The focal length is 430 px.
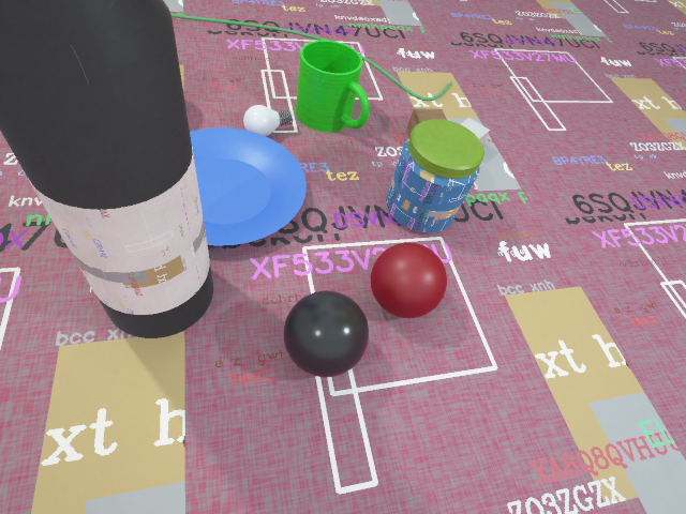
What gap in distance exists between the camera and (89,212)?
0.23m

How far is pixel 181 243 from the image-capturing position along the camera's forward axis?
28.1cm

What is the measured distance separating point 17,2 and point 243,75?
0.45 m

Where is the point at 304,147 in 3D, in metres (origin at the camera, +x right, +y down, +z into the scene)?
(-0.045, -0.131, 0.515)

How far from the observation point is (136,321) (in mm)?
325

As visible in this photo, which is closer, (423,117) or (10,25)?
(10,25)

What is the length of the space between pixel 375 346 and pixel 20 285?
301mm

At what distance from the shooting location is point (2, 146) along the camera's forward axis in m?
0.44

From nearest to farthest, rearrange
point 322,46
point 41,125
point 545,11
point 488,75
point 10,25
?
point 10,25, point 41,125, point 322,46, point 488,75, point 545,11

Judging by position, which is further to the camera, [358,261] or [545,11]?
[545,11]

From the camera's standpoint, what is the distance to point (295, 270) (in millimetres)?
409

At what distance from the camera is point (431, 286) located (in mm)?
351

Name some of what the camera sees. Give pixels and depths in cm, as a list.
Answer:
- bulb (265,119): 48.6 cm
- ball (408,280): 34.8 cm

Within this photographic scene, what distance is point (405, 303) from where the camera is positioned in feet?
1.16

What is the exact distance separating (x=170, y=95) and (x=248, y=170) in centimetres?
26.3

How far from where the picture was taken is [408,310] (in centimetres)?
35.8

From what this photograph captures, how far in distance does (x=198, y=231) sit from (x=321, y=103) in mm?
273

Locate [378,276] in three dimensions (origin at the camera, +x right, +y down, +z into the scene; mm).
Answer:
(30, 17, 363)
